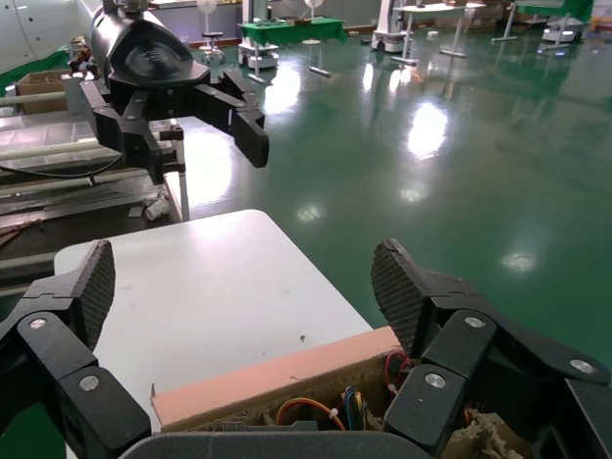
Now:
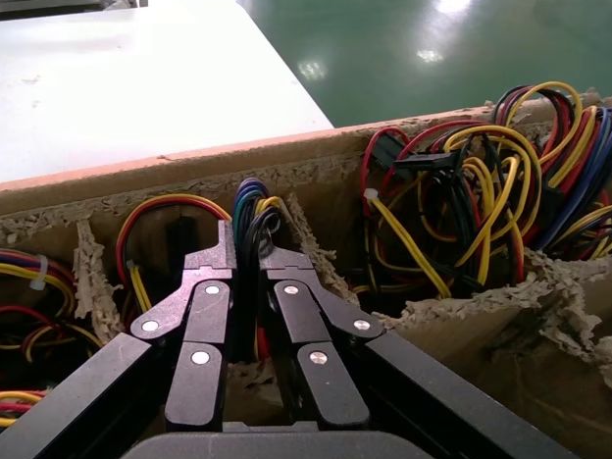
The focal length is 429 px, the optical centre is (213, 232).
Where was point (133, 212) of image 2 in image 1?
[281, 407]
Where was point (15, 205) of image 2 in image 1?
[238, 408]
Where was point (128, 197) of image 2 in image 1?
[283, 399]
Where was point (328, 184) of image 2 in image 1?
[369, 381]
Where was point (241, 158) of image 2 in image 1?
[329, 374]
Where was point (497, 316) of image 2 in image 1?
[459, 442]
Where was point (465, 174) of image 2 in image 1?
hidden
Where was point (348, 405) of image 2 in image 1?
on the gripper
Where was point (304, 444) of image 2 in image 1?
on the gripper
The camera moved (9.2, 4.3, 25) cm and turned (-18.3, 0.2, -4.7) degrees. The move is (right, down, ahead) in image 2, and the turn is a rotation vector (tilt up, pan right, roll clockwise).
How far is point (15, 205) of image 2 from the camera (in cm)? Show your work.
In image 1: (238, 408)
Lens distortion: small
With the camera's turn undone = (238, 408) rotated by (18.3, -0.2, 4.7) degrees = (227, 263)
Parallax in x = 227 - 15 = 212 px
Pixels from centre = 227 - 213 = 14 px
Depth = (focal length · move right - pixels from centre · move ahead) / parallax = (429 · 9.2 - 14 · 25) / 212 = (3946.8 - 350) / 212 = 3596.8 / 212 = 17.0 cm
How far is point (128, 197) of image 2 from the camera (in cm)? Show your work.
In image 1: (283, 399)
Lens distortion: small
With the camera's turn undone = (283, 399) rotated by (18.3, -0.2, 4.7) degrees = (269, 259)
Parallax in x = 269 - 128 = 141 px
Pixels from centre = 269 - 213 = 56 px
Depth = (focal length · move right - pixels from centre · move ahead) / parallax = (429 · 9.2 - 56 · 25) / 141 = (3946.8 - 1400) / 141 = 2546.8 / 141 = 18.1 cm
